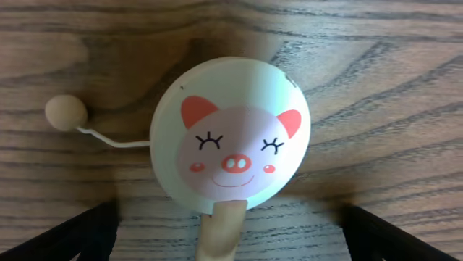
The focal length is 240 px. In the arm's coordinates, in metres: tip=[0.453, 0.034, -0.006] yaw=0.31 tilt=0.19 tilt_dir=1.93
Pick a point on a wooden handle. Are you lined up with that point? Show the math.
Wooden handle: at (219, 235)
Going straight down, the gripper lands at: (230, 214)
Error right in the picture ~ -0.003 m
Error up in the picture ~ 0.002 m
Picture right, in the arm's axes = (cos(yaw), sin(yaw)) = (cos(0.31), sin(0.31)) = (0.952, 0.305)
Picture up, in the arm's axes = (-sin(yaw), cos(yaw)) = (-0.305, 0.952)
Move = error right * picture right + error up * picture up = -0.003 * (0.952, 0.305) + 0.002 * (-0.305, 0.952) = (-0.003, 0.001) m
Goal = tip + move = (0.453, 0.034) + (-0.003, 0.001) = (0.450, 0.035) m
Length of the move = sqrt((-0.003)**2 + 0.001**2) = 0.003 m
Lined up (within 0.02 m)? 0.003 < 0.02, so yes
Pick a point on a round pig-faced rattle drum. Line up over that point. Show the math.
Round pig-faced rattle drum: at (231, 134)
Going straight down, the gripper lands at: (230, 214)
Error right in the picture ~ 0.001 m
Error up in the picture ~ 0.040 m
Picture right, in the arm's axes = (cos(yaw), sin(yaw)) = (cos(0.31), sin(0.31)) = (0.952, 0.305)
Picture up, in the arm's axes = (-sin(yaw), cos(yaw)) = (-0.305, 0.952)
Move = error right * picture right + error up * picture up = 0.001 * (0.952, 0.305) + 0.040 * (-0.305, 0.952) = (-0.011, 0.038) m
Goal = tip + move = (0.453, 0.034) + (-0.011, 0.038) = (0.442, 0.072) m
Length of the move = sqrt((-0.011)**2 + 0.038**2) = 0.040 m
Already lined up (within 0.02 m)? 0.040 >= 0.02, so no
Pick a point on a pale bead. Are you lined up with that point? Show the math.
Pale bead: at (65, 113)
Going straight down, the gripper lands at: (230, 214)
Error right in the picture ~ -0.057 m
Error up in the picture ~ 0.042 m
Picture right, in the arm's axes = (cos(yaw), sin(yaw)) = (cos(0.31), sin(0.31)) = (0.952, 0.305)
Picture up, in the arm's axes = (-sin(yaw), cos(yaw)) = (-0.305, 0.952)
Move = error right * picture right + error up * picture up = -0.057 * (0.952, 0.305) + 0.042 * (-0.305, 0.952) = (-0.067, 0.023) m
Goal = tip + move = (0.453, 0.034) + (-0.067, 0.023) = (0.386, 0.057) m
Length of the move = sqrt((-0.067)**2 + 0.023**2) = 0.071 m
Lined up (within 0.02 m)? 0.071 >= 0.02, so no
